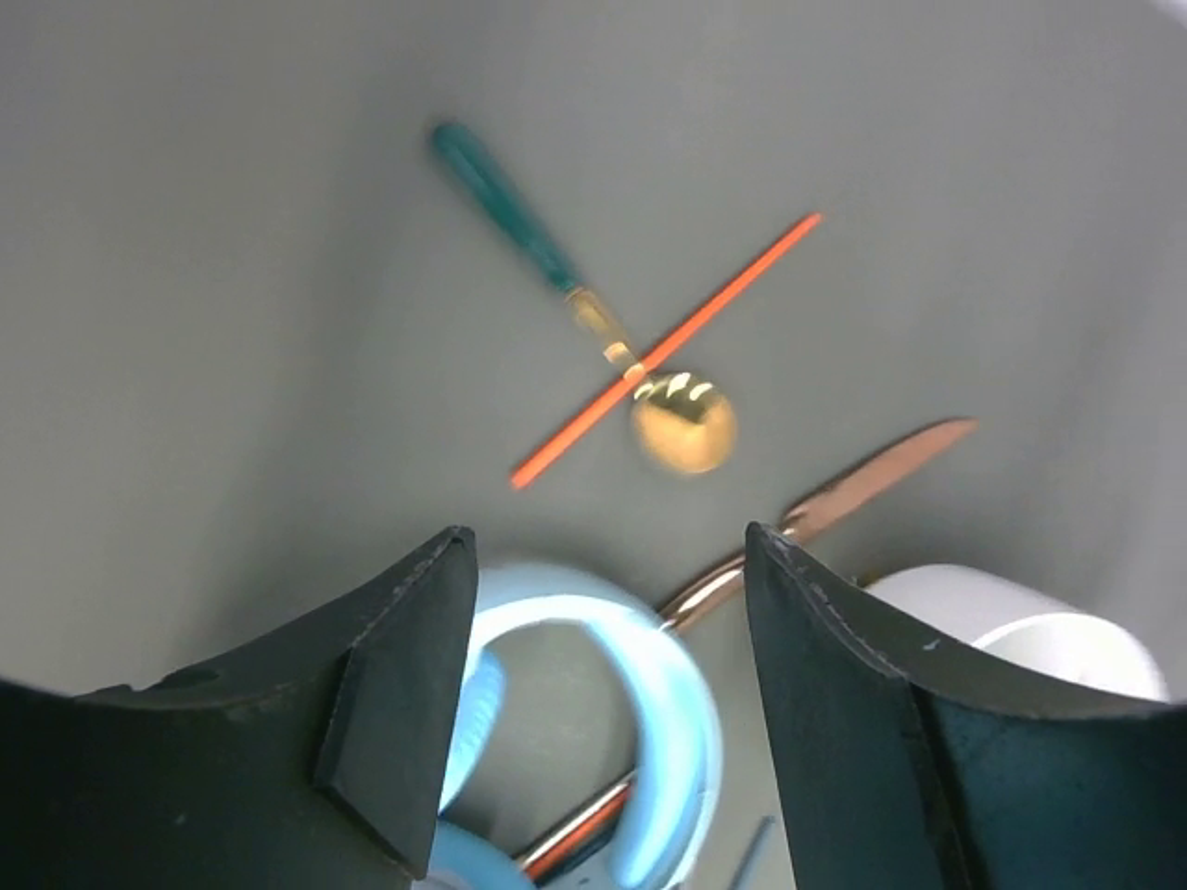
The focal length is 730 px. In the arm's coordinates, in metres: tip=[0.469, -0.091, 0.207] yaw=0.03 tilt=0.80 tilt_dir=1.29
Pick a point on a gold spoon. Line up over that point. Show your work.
Gold spoon: at (687, 425)
Spot straight below the gripper: (490, 443)
Error right in the image ≈ 0.083 m
Error up in the image ≈ 0.009 m
Image right, in the arm's axes = (cos(yaw), sin(yaw)) = (cos(0.03), sin(0.03)) = (1.000, 0.030)
Image up, in the arm's axes = (-sin(yaw), cos(yaw)) = (-0.030, 1.000)
Move = error right × image right + error up × image up = 0.083 × (1.000, 0.030) + 0.009 × (-0.030, 1.000) = (0.083, 0.011) m
Goal = tip + move = (0.469, -0.091) + (0.083, 0.011) = (0.552, -0.080) m
Length of the move = √(0.083² + 0.011²) = 0.084 m
Lined up already (within 0.02 m)? 0.084 ≥ 0.02, so no
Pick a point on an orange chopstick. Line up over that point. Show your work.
Orange chopstick: at (549, 453)
Spot straight below the gripper: (490, 443)
Error right in the image ≈ 0.027 m
Error up in the image ≈ -0.005 m
Image right, in the arm's axes = (cos(yaw), sin(yaw)) = (cos(0.03), sin(0.03)) = (1.000, 0.030)
Image up, in the arm's axes = (-sin(yaw), cos(yaw)) = (-0.030, 1.000)
Move = error right × image right + error up × image up = 0.027 × (1.000, 0.030) + (-0.005) × (-0.030, 1.000) = (0.027, -0.004) m
Goal = tip + move = (0.469, -0.091) + (0.027, -0.004) = (0.496, -0.095) m
Length of the move = √(0.027² + (-0.004)²) = 0.027 m
Lined up already (within 0.02 m)? 0.027 ≥ 0.02, so no
